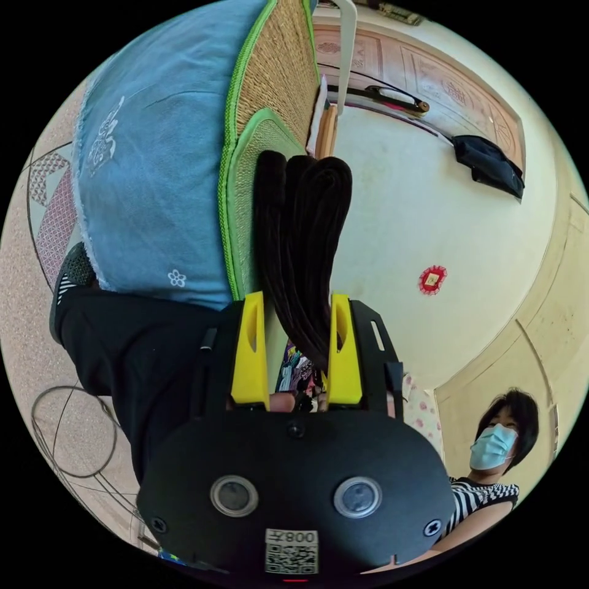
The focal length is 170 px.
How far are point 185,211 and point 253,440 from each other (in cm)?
17.7

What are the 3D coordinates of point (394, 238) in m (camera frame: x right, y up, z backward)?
(0.673, 0.420, -1.030)

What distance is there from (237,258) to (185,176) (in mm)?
100

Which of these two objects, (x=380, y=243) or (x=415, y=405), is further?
(x=415, y=405)

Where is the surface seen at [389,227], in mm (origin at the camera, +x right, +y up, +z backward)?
(621, 481, -994)

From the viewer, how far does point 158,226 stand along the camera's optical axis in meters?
0.132

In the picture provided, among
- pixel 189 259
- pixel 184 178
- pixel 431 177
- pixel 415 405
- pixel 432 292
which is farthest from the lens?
pixel 415 405

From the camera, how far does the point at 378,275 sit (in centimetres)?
123.5

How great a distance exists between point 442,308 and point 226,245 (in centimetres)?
178.3

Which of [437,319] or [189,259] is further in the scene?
[437,319]

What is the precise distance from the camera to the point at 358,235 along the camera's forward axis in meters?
1.090

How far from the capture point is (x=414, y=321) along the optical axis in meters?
1.420

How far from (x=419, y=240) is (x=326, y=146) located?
884 mm

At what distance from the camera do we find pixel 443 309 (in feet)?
4.100

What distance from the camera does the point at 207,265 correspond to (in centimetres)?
17.3

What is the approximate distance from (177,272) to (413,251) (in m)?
1.342

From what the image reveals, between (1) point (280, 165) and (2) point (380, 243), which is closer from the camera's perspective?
(1) point (280, 165)

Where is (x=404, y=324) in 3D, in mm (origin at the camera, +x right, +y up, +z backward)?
(1042, -226, -1469)

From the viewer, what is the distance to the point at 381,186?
0.850 m

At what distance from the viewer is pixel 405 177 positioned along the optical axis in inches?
30.21

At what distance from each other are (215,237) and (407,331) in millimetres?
1851

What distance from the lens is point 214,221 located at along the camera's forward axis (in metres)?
0.144

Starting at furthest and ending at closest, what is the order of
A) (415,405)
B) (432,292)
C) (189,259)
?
1. (415,405)
2. (432,292)
3. (189,259)
